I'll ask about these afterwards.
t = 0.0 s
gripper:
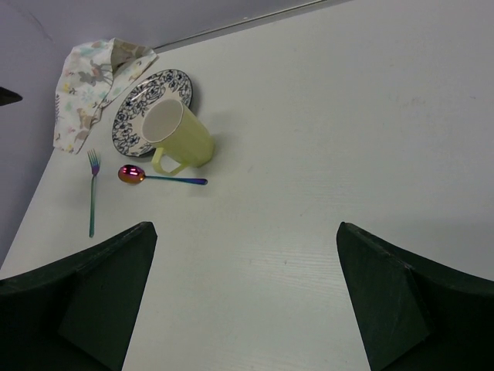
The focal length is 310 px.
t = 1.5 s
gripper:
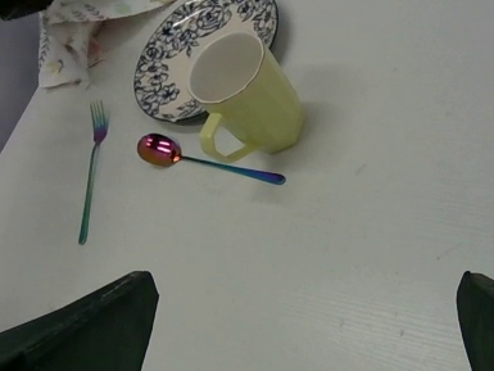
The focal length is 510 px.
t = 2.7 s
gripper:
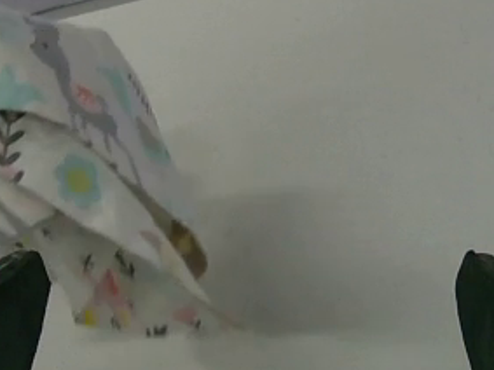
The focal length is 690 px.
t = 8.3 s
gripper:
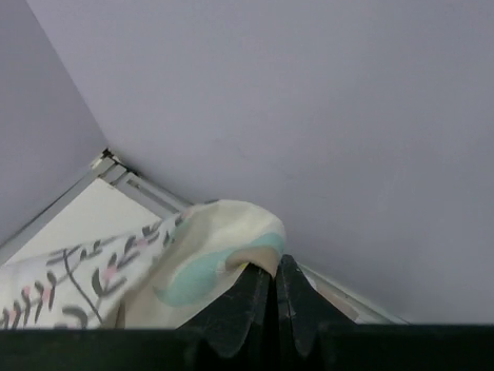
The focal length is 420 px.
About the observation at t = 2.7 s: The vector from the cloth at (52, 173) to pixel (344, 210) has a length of 0.299 m.
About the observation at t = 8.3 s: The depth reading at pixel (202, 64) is 0.396 m.
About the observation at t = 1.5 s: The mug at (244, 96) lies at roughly 0.451 m from the camera.
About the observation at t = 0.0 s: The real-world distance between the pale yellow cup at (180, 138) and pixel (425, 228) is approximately 0.346 m.
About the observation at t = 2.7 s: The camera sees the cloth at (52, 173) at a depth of 0.314 m.
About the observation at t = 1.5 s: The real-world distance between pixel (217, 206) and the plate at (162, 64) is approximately 0.255 m.
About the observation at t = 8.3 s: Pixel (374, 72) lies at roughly 0.279 m from the camera.
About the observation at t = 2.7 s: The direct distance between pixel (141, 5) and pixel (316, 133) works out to 0.330 m.
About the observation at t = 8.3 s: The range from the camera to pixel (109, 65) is 0.515 m.
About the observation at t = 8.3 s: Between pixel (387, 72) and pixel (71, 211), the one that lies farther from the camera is pixel (71, 211).
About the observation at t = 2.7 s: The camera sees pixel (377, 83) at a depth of 0.616 m.
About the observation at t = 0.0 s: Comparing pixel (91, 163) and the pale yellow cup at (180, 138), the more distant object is pixel (91, 163).
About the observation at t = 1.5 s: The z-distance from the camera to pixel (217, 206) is 0.550 m.
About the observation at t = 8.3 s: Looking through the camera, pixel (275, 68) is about 0.338 m away.
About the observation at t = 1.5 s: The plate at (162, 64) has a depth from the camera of 0.706 m.
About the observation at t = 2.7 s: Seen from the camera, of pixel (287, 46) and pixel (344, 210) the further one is pixel (287, 46).
